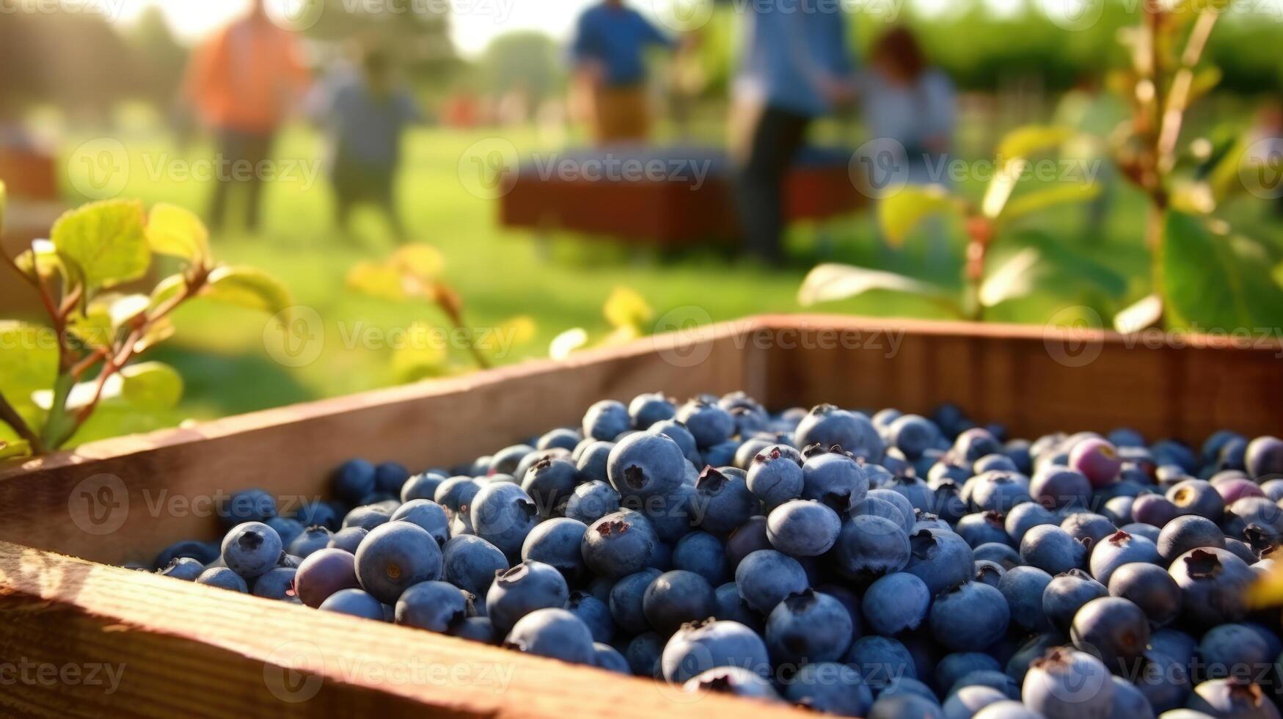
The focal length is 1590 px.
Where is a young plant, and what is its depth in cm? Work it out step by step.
Position in the image: (981, 239)
Edge pixels: (798, 293), (1099, 190)
Apparent span = √((1099 - 798)² + (293 - 190)²) = 318 px
Real span ≈ 7.9 cm
Distance = focal length · real span / apparent span = 1590 · 7.9 / 318 = 39.5 cm
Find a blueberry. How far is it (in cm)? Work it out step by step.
Position in the image: (714, 650)
Edge pixels: (630, 647), (765, 646)
Apparent span = √((765 - 630)² + (647 - 646)²) = 135 px
Real span ≈ 2.0 cm
Distance = focal length · real span / apparent span = 1590 · 2.0 / 135 = 23.6 cm
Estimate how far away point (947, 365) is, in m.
0.363
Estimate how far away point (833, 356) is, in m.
0.373
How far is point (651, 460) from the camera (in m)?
0.264
